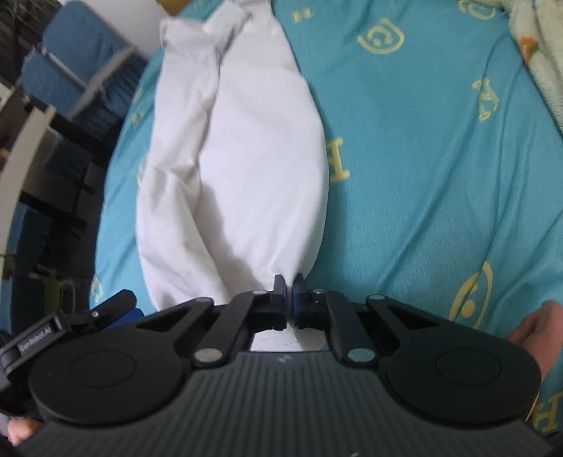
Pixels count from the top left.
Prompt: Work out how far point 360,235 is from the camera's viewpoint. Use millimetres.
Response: 199 millimetres

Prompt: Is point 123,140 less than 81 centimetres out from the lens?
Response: Yes

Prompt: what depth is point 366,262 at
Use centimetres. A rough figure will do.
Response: 19 centimetres

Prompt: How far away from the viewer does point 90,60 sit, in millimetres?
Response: 918 millimetres

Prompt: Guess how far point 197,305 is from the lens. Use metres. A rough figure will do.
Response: 0.08 metres

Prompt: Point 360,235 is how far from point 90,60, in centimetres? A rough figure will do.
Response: 158 centimetres

